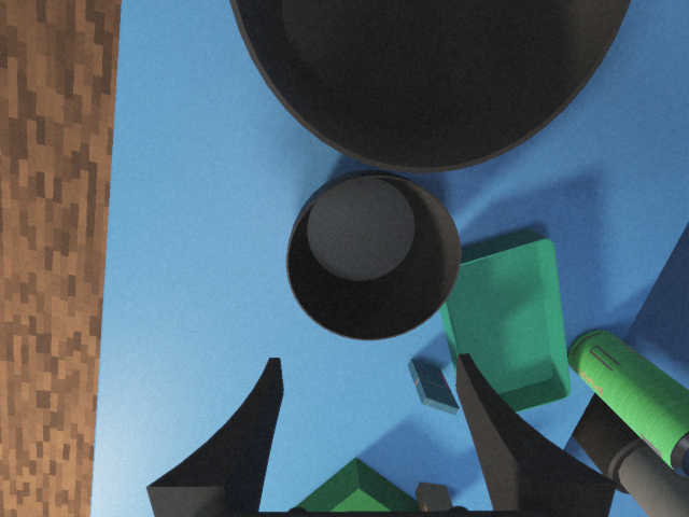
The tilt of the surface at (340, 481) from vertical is 0°.
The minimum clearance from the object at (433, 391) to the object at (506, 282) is 13 millimetres.
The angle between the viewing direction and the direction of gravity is 21°.
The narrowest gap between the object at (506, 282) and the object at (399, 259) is 16 millimetres.
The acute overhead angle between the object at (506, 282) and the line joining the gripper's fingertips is 76°.
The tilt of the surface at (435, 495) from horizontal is 90°.
